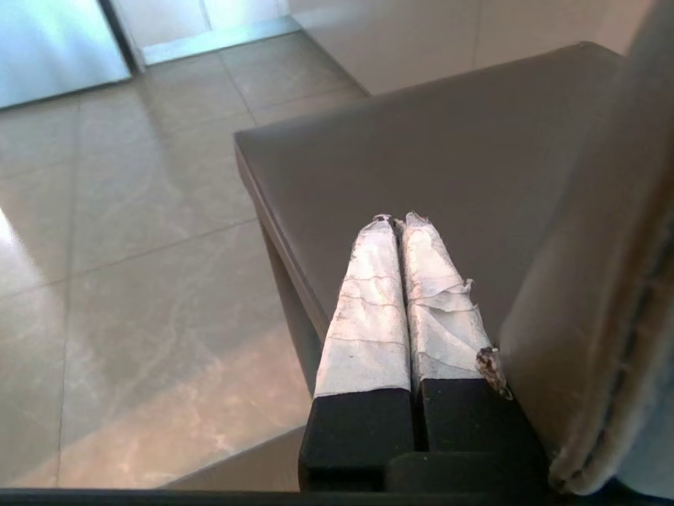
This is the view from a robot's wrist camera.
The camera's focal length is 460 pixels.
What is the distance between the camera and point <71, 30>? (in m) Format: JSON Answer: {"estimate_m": 1.806}
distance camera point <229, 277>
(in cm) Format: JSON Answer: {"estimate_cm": 113.7}
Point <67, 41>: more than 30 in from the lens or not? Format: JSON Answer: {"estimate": true}
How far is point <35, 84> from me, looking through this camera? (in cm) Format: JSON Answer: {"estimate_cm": 186.3}
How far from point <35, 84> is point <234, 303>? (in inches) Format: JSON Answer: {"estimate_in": 58.1}
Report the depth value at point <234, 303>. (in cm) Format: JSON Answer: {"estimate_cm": 107.4}
